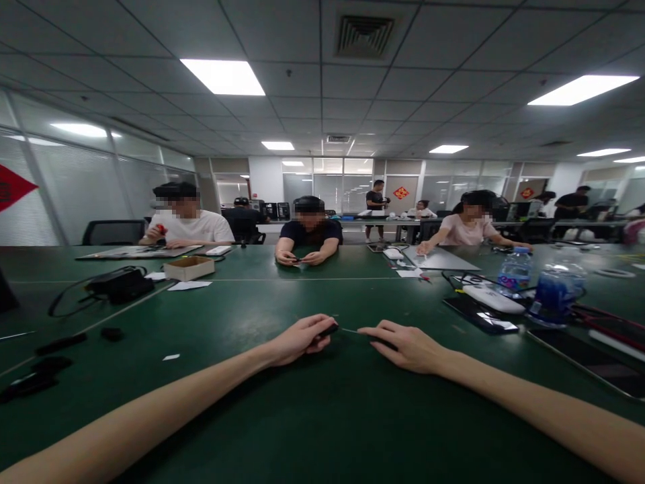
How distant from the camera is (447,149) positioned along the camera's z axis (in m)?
4.19

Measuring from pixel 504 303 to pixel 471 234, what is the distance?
128.8 centimetres

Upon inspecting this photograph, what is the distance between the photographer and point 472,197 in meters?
1.37

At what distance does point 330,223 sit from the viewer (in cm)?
127.4

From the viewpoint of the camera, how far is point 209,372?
0.28m

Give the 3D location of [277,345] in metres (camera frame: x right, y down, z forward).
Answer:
(-0.070, 0.215, 0.329)

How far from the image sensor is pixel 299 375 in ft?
1.07

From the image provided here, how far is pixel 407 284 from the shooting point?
1.05 meters

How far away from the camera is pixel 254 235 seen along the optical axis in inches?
113.09

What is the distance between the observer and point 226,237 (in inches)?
61.93

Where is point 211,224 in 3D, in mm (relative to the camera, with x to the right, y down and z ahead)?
(-788, -170, 1534)

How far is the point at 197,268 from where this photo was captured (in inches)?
30.12

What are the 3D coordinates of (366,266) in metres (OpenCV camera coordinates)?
(0.230, 0.169, 1.078)

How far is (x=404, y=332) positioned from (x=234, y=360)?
268mm

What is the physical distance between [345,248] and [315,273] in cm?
49.0
